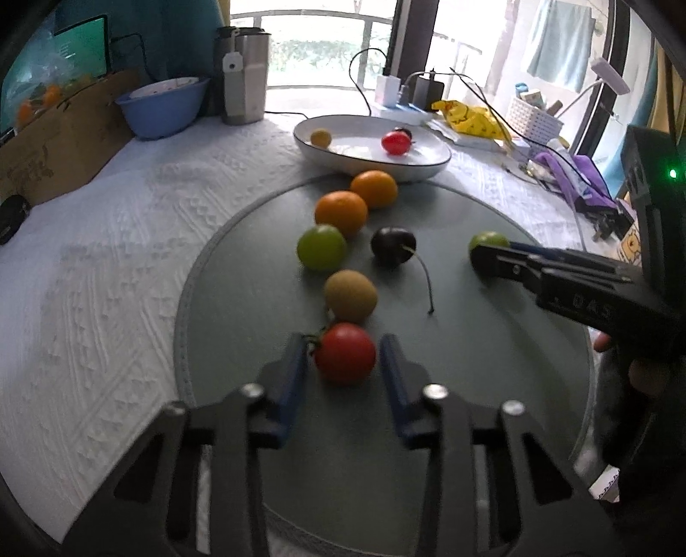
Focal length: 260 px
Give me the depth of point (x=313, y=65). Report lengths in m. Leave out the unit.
1.403

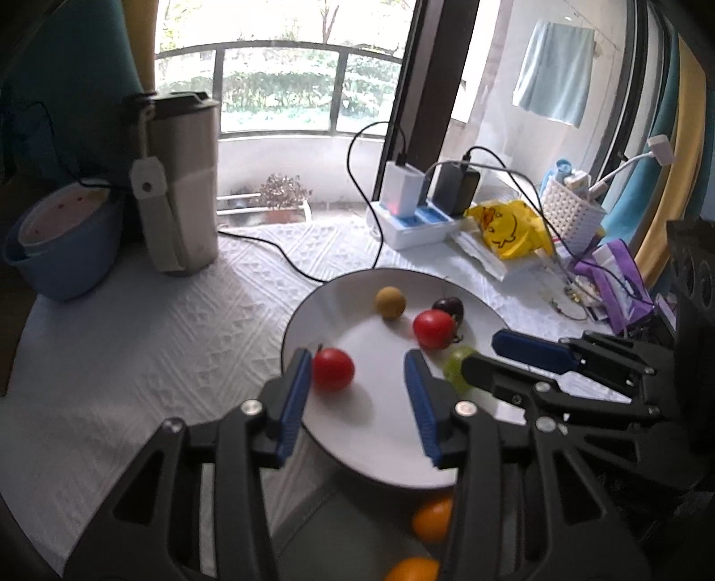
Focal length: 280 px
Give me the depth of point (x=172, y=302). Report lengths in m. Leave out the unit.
0.201

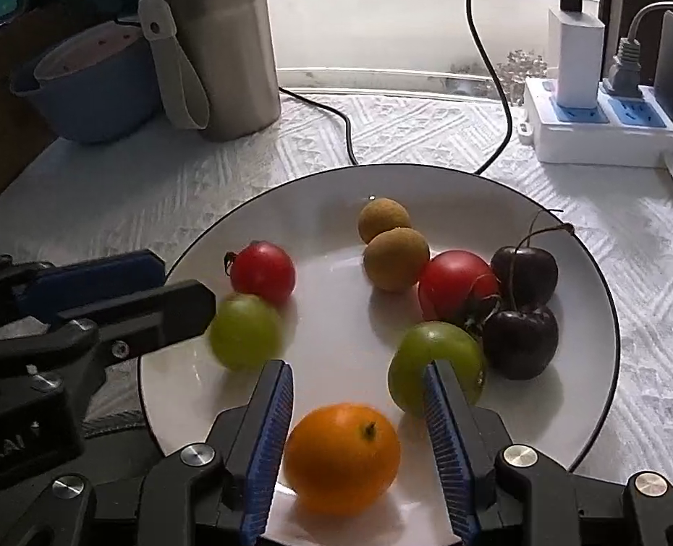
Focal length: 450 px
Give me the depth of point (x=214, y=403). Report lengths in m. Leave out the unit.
0.163

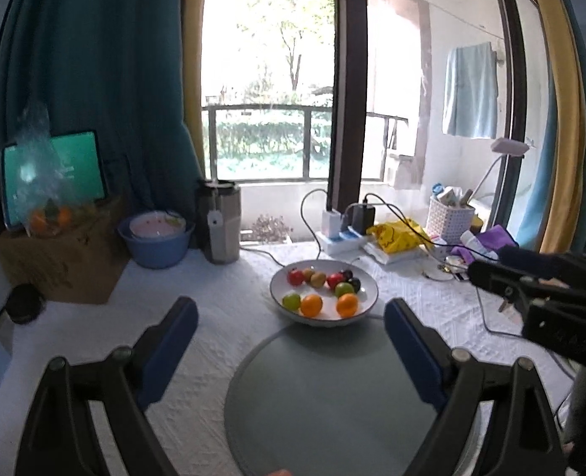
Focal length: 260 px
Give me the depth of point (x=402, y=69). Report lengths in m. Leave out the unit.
1.802

